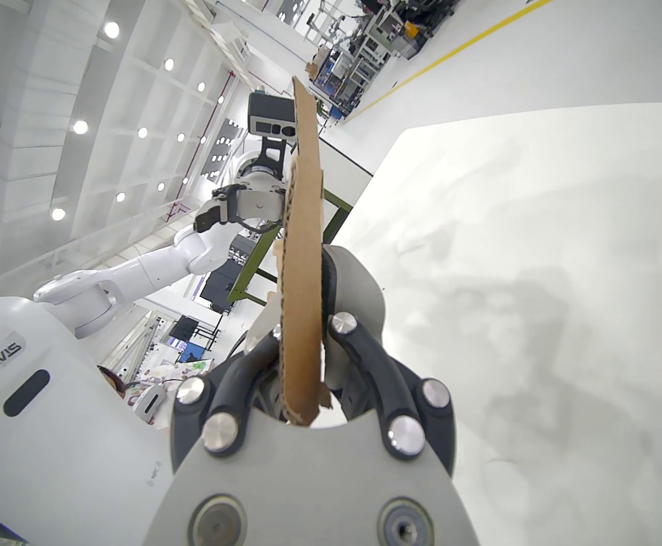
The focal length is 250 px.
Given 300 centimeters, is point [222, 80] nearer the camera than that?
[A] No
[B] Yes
A
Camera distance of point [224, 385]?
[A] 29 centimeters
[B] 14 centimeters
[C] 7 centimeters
C
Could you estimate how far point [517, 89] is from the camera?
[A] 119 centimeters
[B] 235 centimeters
A
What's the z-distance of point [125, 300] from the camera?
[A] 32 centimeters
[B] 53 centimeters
B
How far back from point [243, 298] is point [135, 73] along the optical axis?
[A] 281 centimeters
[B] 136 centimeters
A
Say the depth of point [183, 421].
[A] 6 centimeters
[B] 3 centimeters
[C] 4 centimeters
A
